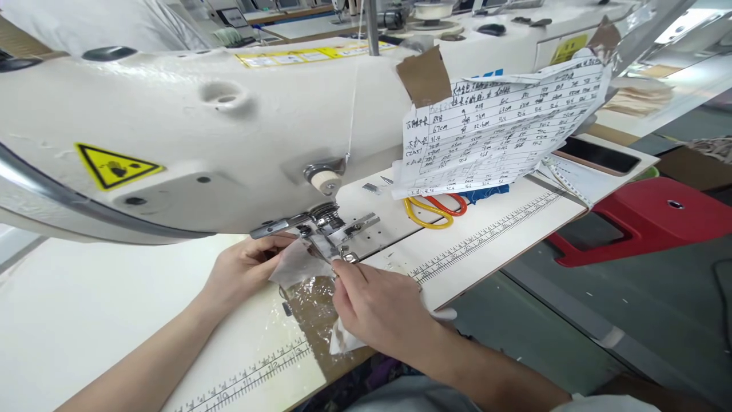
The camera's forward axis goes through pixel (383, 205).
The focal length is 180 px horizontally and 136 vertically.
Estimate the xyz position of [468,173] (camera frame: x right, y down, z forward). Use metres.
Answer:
(0.097, -0.049, 0.205)

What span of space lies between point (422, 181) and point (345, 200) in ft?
0.56

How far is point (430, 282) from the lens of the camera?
0.753 ft

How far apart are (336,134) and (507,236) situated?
288 mm

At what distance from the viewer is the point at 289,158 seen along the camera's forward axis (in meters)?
0.09

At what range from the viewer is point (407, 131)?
0.11 m

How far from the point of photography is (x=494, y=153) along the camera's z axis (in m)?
0.18

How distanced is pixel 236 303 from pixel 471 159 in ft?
1.05

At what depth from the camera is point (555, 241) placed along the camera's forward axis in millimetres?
884

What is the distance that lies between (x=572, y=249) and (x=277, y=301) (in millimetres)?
1221

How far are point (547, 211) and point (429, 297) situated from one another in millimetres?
252

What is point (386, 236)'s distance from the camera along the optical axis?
271mm

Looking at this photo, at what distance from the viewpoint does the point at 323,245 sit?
0.26 meters

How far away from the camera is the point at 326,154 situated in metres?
0.10

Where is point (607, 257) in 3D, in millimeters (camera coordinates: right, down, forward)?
(1088, 331, 871)

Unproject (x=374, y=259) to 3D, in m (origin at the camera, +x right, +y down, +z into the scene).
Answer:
(-0.012, 0.100, 0.252)

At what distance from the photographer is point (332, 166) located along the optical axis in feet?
0.34
